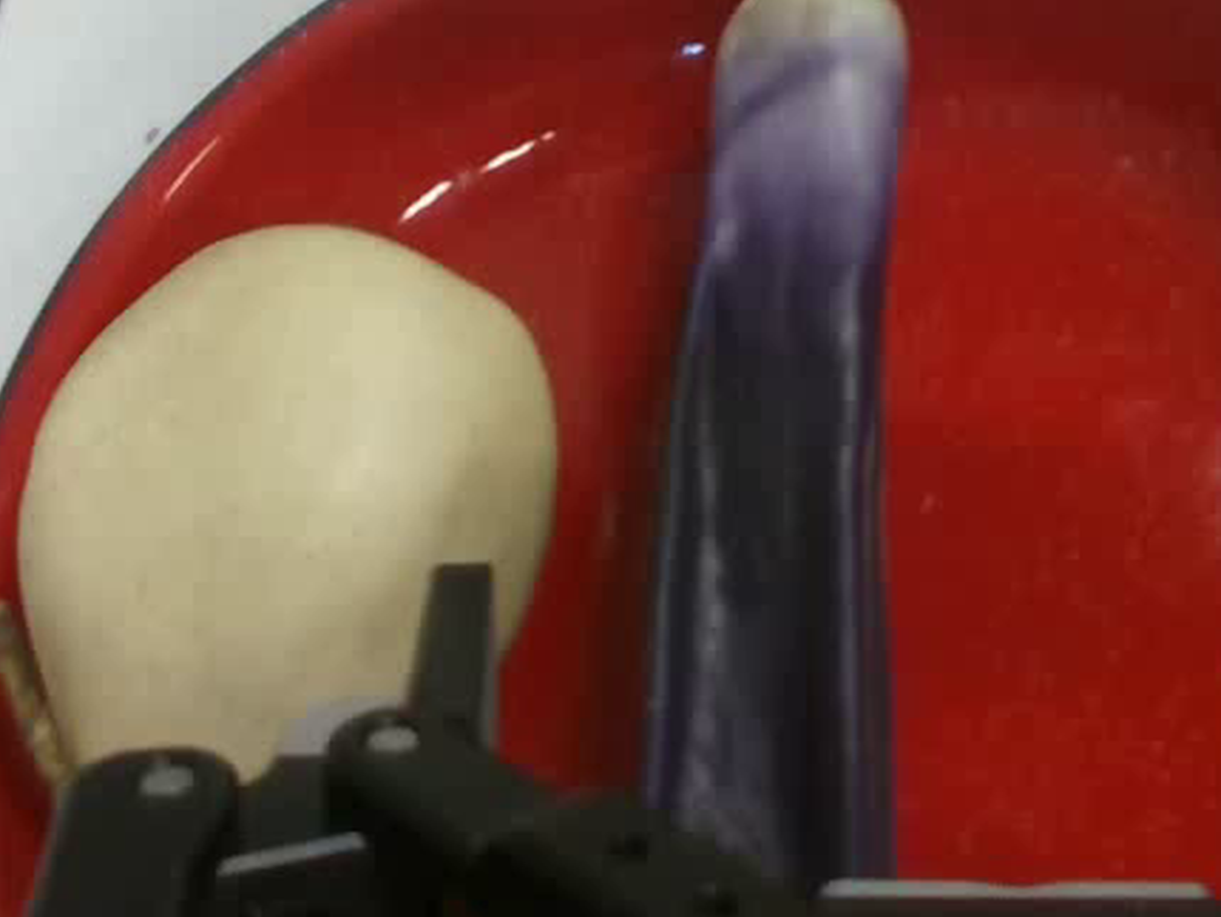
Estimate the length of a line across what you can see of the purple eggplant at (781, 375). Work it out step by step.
Physical size ≈ 2.9 cm
Opposite edges: (677, 373), (879, 377)
Size in pixels = sqrt((879 - 677)^2 + (377 - 373)^2) = 202 px
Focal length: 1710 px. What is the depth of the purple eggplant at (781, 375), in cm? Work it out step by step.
Distance from the camera = focal length * physical size / size in pixels = 1710 * 2.9 / 202 = 24.5 cm
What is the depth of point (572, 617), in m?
0.27
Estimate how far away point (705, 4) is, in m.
0.29
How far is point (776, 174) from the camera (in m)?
0.25
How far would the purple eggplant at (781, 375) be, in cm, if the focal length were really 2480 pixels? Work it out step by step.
Distance from the camera = focal length * physical size / size in pixels = 2480 * 2.9 / 202 = 35.6 cm
